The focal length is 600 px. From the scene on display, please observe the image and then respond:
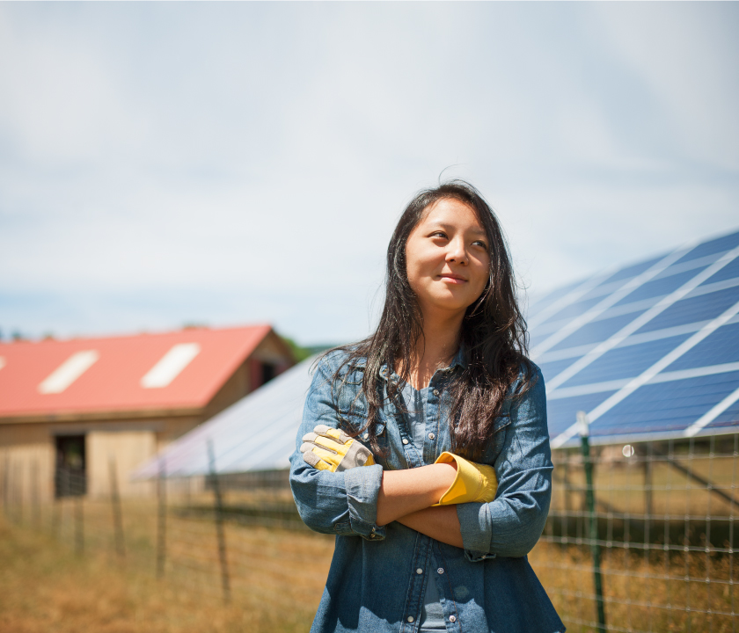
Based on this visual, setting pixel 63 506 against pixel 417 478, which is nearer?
pixel 417 478

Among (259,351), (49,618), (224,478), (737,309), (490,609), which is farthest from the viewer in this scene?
(259,351)

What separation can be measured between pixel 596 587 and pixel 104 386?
764 inches

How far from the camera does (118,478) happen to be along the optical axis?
17500 millimetres

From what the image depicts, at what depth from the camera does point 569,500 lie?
8.76 meters

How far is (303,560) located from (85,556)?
4.03 m

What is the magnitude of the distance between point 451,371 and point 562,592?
347 cm

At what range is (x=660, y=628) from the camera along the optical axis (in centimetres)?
386

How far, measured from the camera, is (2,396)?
20469 mm

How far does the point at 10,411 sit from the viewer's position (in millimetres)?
19406

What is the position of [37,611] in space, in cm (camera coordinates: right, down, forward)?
(-344, 305, 618)

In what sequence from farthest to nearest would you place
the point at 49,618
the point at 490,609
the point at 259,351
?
the point at 259,351
the point at 49,618
the point at 490,609

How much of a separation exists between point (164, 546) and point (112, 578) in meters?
0.72

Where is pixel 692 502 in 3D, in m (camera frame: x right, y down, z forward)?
(5.43, 3.13, 10.04)

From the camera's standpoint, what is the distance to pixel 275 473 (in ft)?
35.9

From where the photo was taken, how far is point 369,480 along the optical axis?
1.62 metres

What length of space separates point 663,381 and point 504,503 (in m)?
3.51

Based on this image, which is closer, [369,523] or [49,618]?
[369,523]

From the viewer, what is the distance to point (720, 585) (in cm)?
443

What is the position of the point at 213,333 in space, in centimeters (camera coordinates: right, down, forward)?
(-594, 65, 2272)

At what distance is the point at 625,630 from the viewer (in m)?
3.76

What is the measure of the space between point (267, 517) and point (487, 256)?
10764 millimetres

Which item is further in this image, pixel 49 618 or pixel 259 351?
pixel 259 351
